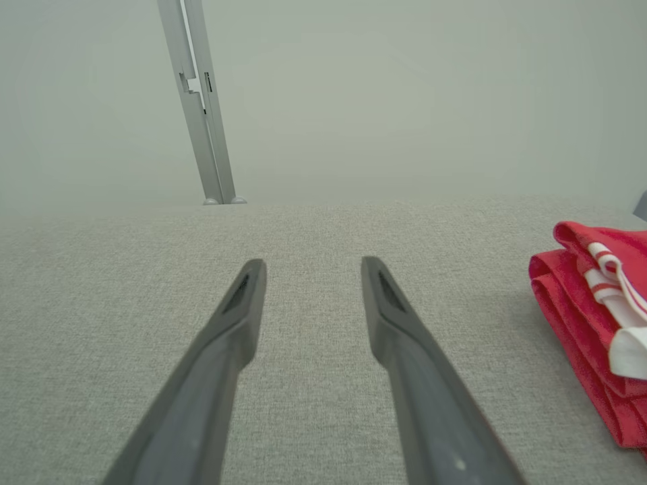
Input: nearer the camera? pixel [296, 85] or pixel [550, 448]
Output: Pixel [550, 448] is the nearer one.
Input: nearer the camera? pixel [557, 98] or pixel [293, 444]
Output: Pixel [293, 444] is the nearer one.
Input: nearer the camera? pixel [316, 184] or pixel [235, 36]
Output: Pixel [235, 36] is the nearer one.
Input: Distance of pixel [152, 314] relative to pixel [557, 98]?
Output: Close to 78.8 centimetres.
Input: What's the camera's distance to pixel [152, 314]?
Output: Estimated at 25.4 centimetres.
